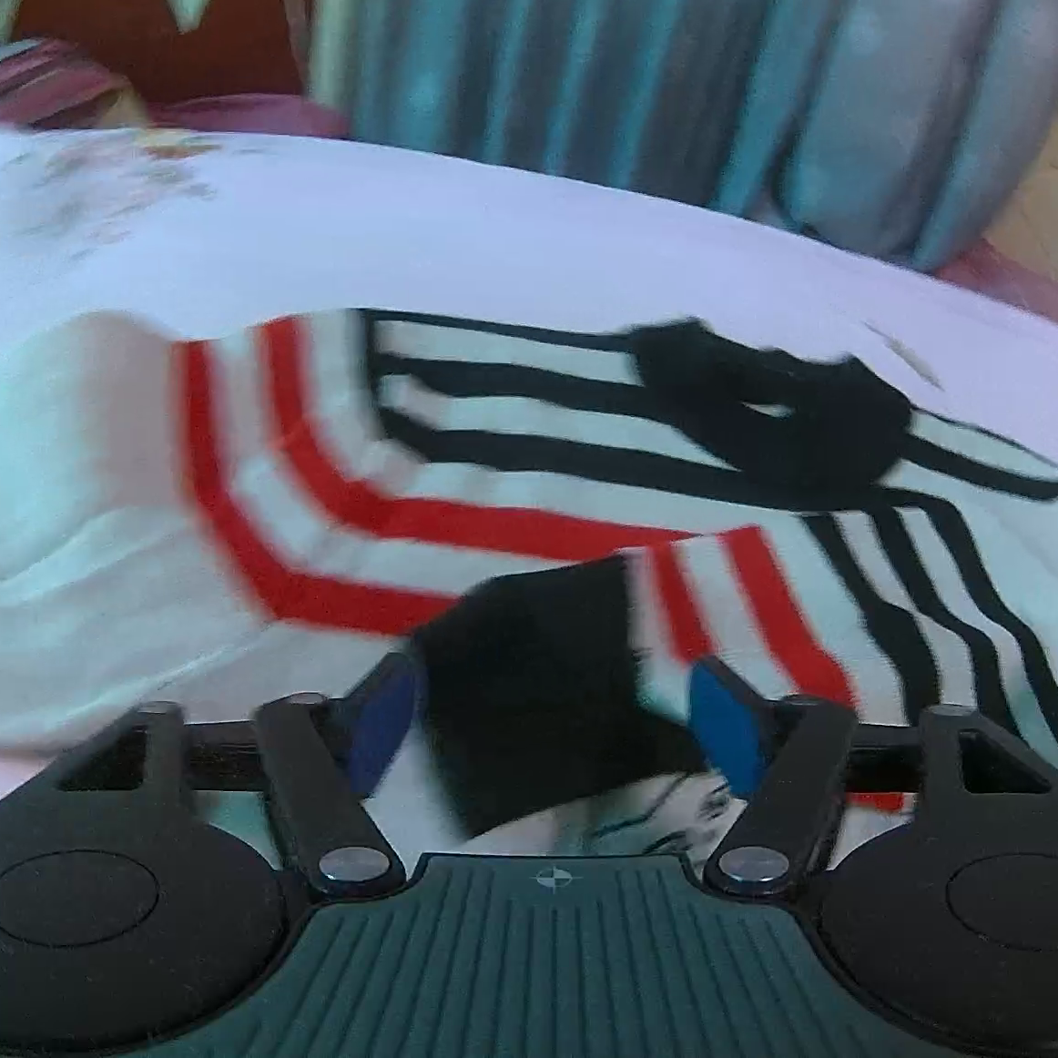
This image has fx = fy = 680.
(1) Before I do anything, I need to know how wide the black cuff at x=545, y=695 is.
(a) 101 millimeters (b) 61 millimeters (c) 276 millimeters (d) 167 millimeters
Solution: (b)
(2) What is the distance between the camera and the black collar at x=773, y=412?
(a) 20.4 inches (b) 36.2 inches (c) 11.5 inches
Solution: (c)
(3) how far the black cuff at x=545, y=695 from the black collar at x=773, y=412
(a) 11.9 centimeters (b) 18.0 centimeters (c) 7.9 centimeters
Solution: (b)
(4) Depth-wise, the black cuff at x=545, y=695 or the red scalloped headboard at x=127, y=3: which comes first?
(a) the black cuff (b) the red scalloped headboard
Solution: (a)
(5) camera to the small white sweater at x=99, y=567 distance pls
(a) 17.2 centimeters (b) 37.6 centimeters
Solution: (a)
